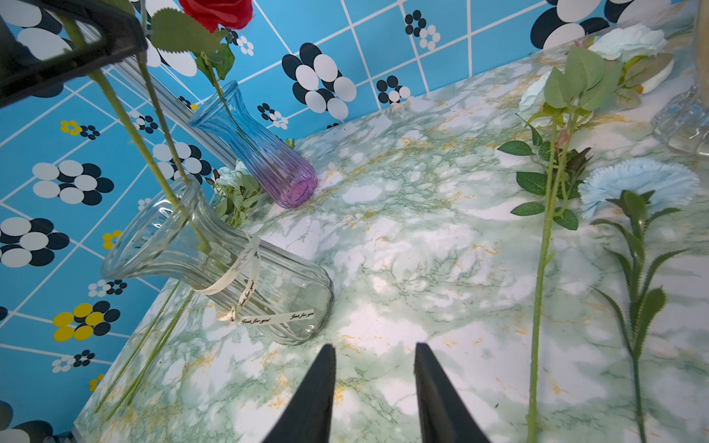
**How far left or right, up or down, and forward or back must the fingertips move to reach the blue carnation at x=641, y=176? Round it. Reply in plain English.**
Estimate: 22 cm to the right, 3 cm up and 13 cm forward.

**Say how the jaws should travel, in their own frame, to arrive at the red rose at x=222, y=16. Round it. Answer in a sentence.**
Measured from the fingertips in the gripper frame, the red rose at x=222, y=16 lies 14 cm to the left, 14 cm up and 23 cm forward.

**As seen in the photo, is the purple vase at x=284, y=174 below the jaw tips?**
No.

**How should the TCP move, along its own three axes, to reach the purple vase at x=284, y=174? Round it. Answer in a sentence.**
Measured from the fingertips in gripper coordinates, the purple vase at x=284, y=174 lies 16 cm to the left, 5 cm down and 39 cm forward.

